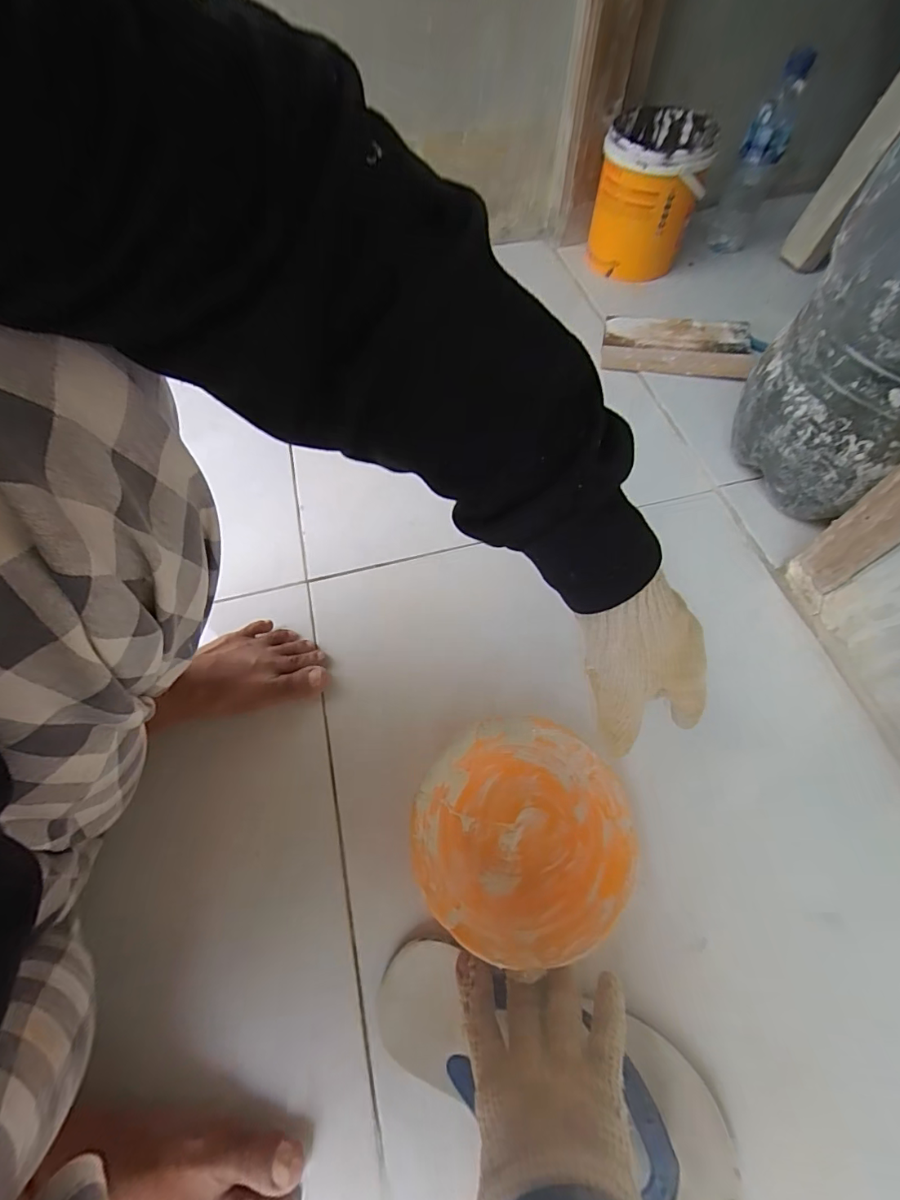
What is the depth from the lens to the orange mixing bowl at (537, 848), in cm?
38.0
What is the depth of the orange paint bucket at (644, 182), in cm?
71.2
